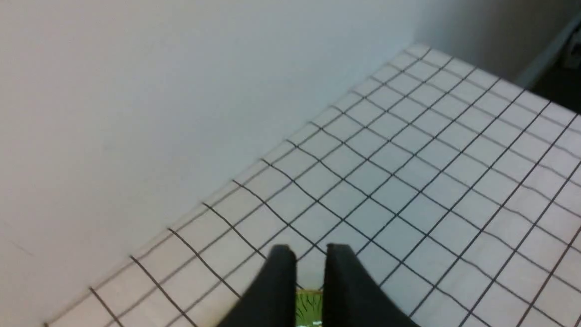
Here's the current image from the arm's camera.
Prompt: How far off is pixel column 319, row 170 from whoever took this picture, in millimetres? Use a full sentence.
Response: Pixel column 319, row 170 sits 590 millimetres from the camera.

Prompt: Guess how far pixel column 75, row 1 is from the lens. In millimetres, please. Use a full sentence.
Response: The depth of pixel column 75, row 1 is 309 millimetres.

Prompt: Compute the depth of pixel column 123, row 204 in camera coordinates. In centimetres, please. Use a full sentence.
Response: The distance from the camera to pixel column 123, row 204 is 43.7 centimetres.

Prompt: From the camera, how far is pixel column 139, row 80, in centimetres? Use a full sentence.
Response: Pixel column 139, row 80 has a depth from the camera of 37.8 centimetres.

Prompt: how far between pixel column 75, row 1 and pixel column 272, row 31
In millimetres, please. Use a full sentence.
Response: In the real scene, pixel column 75, row 1 and pixel column 272, row 31 are separated by 208 millimetres, point to point.

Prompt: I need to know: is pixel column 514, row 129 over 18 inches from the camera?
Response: Yes

